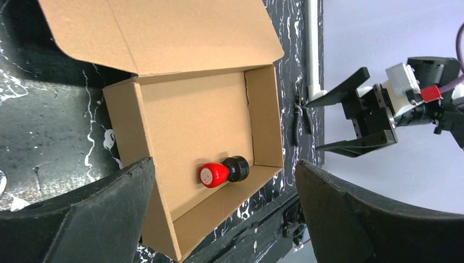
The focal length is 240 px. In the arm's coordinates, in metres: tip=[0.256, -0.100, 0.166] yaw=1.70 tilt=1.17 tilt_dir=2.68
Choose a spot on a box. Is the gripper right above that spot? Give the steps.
Box: pixel (193, 110)
Where the gripper would land: (107, 150)
Offset right in the image ≈ 0.119 m
Offset up in the image ≈ 0.048 m
Image right, in the arm's axes = (cos(yaw), sin(yaw)) = (cos(1.70), sin(1.70)) = (-0.129, 0.992)
Image up, in the arm's axes = (-sin(yaw), cos(yaw)) = (-0.992, -0.129)
Move = offset right × image right + offset up × image up = 0.119 × (-0.129, 0.992) + 0.048 × (-0.992, -0.129) = (-0.063, 0.112) m
New position = tip + move = (0.256, -0.100) + (-0.063, 0.112) = (0.193, 0.012) m
Distance to move = √((-0.063)² + 0.112²) = 0.129 m
Lined up (within 0.02 m)? 0.129 ≥ 0.02, so no
